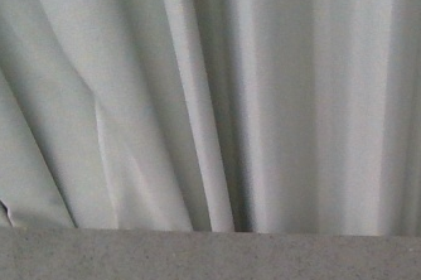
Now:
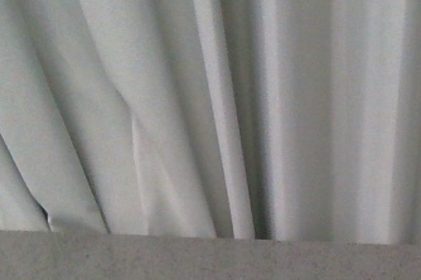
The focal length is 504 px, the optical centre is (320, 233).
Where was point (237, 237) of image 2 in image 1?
[215, 230]
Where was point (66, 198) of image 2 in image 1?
[26, 191]
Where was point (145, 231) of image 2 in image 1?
[115, 225]
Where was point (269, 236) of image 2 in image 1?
[249, 228]
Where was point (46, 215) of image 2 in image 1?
[5, 209]
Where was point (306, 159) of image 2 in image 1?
[288, 146]
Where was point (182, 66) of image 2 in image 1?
[148, 44]
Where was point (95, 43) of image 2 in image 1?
[47, 18]
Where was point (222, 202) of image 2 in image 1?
[198, 193]
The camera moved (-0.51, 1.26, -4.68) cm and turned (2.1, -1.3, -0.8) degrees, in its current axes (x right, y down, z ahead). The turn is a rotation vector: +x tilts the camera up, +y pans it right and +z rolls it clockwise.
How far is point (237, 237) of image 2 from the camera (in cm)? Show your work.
Same point in image 1: (215, 230)
Lens distortion: small
Corrected for the turn = (215, 230) rotated by (-2.1, 1.3, 0.8) degrees = (227, 247)
Disparity in x = 227 - 237 = -10 px
Pixels from centre = 227 - 320 = -93 px
Depth = (focal length * move right - pixels from centre * move ahead) / disparity = (504 * (-0.51) - (-93) * (-4.68)) / (-10) = (-257.04 - 435.24) / (-10) = -692.28 / (-10) = 69.2 cm
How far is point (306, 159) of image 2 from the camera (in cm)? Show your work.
Same point in image 1: (288, 146)
Lens distortion: small
Corrected for the turn = (288, 146) rotated by (-2.1, 1.3, 0.8) degrees = (301, 165)
Disparity in y = 165 - 159 = 6 px, too small to triangulate
Estimated depth ≈ 64.9 cm
